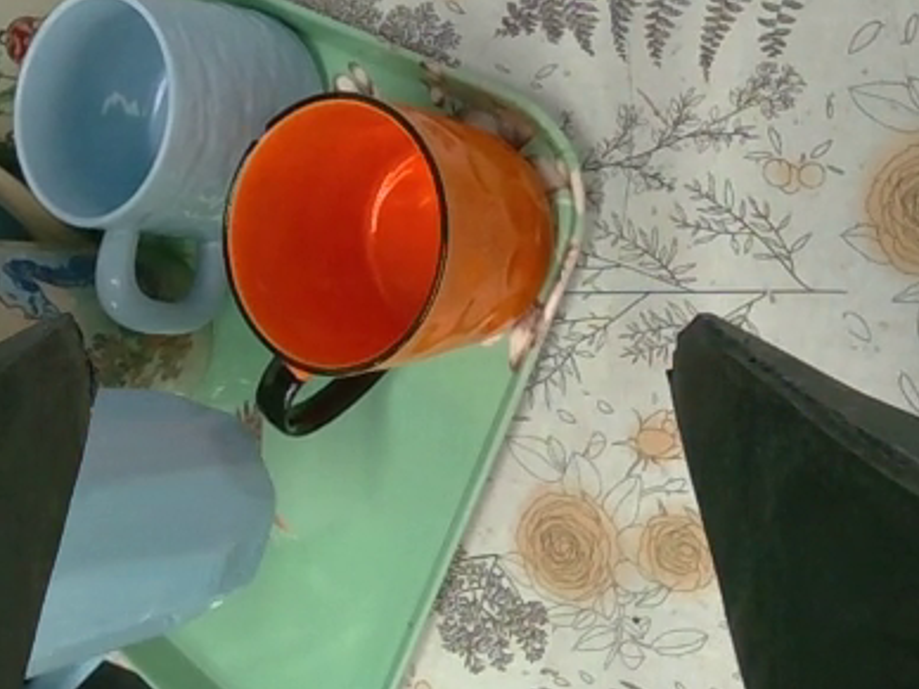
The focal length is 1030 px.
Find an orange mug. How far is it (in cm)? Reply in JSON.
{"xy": [391, 214], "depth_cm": 39.9}
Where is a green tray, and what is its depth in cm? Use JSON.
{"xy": [280, 673], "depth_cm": 44.2}
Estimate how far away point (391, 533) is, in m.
0.411
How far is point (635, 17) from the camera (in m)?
0.362
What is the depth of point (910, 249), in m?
0.312
